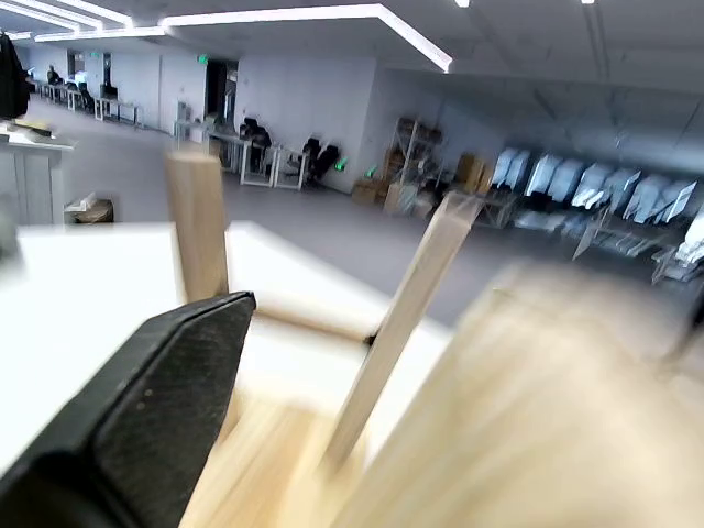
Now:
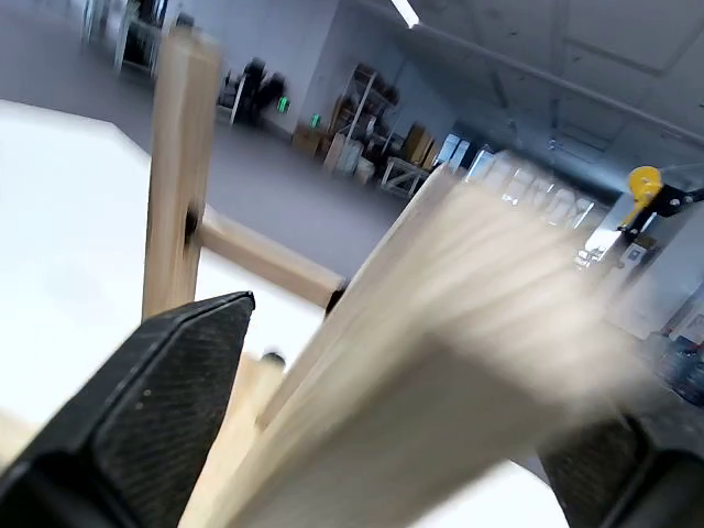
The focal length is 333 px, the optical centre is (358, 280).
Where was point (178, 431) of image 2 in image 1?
on the gripper
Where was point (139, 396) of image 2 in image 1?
on the gripper
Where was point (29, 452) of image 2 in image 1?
on the gripper
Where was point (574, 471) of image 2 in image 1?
on the gripper
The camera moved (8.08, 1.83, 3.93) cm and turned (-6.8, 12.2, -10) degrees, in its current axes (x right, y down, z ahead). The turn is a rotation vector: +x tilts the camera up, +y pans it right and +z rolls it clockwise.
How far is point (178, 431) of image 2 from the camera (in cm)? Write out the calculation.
Same point in image 1: it moves with the camera, so can't triangulate
Depth by eye: about 6.2 cm
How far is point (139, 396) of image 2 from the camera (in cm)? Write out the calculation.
Same point in image 1: it moves with the camera, so can't triangulate
Depth by eye: about 5.2 cm
